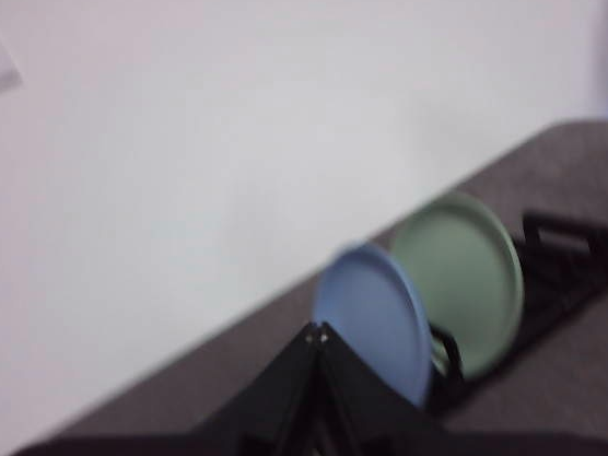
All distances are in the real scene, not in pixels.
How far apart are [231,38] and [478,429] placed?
612 mm

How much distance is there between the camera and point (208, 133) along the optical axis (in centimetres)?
75.5

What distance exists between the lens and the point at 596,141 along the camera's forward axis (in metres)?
0.938

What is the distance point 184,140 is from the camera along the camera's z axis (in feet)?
2.429

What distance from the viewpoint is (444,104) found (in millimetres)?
959

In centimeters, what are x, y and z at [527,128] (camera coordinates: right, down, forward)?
(48.7, -21.7, 107.8)

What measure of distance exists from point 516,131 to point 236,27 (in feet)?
2.124

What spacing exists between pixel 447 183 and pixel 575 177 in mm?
233

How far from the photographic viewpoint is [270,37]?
772 millimetres

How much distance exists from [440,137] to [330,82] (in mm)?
266

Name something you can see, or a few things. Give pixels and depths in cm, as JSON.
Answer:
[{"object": "blue plate", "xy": [377, 320], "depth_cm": 51.0}]

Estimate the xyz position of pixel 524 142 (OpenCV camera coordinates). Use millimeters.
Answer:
(471, -182, 1058)

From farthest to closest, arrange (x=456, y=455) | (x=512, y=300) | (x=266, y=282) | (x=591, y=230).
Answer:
1. (x=266, y=282)
2. (x=591, y=230)
3. (x=512, y=300)
4. (x=456, y=455)

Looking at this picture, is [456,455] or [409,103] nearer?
[456,455]

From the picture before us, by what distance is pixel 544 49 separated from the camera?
1056 mm

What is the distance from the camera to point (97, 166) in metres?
0.693

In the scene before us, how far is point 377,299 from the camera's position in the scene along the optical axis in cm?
51.1

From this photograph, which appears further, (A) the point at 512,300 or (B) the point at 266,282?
(B) the point at 266,282
